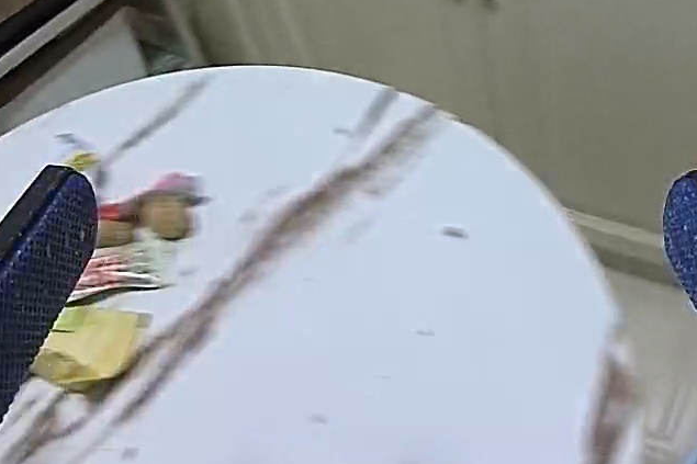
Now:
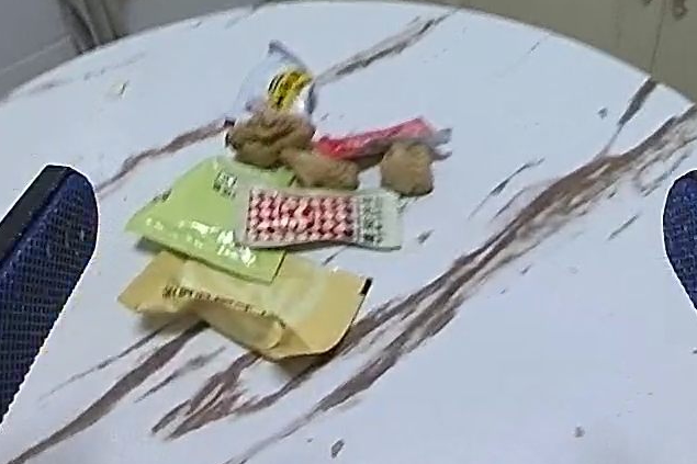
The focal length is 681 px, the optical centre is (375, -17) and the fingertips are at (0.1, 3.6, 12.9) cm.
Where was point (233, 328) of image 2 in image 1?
[47, 372]
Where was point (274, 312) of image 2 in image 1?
[75, 353]
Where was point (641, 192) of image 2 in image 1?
[375, 197]
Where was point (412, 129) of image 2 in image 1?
[167, 184]
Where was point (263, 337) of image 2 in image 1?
[62, 373]
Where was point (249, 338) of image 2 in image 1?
[57, 377]
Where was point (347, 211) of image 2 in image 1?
[123, 262]
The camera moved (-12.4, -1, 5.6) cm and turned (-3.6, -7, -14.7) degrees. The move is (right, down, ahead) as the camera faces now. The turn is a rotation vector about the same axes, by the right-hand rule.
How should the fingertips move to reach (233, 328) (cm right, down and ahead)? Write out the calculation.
In image 1: (47, 372)
Lens distortion: too large to triangulate
Depth ~ 27.3 cm
Right of the camera ~ -6.4 cm
Down from the camera ~ 15.5 cm
From the fingertips = (right, down, depth) - fingertips = (-6.4, 15.5, 27.3) - (0.1, 3.6, 12.9) = (-6.5, 11.9, 14.4) cm
Between the fingers? no
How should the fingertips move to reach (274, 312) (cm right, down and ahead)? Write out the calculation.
In image 1: (75, 353)
Lens distortion: too large to triangulate
Depth ~ 28.4 cm
Right of the camera ~ -4.6 cm
Down from the camera ~ 15.1 cm
From the fingertips = (right, down, depth) - fingertips = (-4.6, 15.1, 28.4) - (0.1, 3.6, 12.9) = (-4.7, 11.5, 15.5) cm
Between the fingers? no
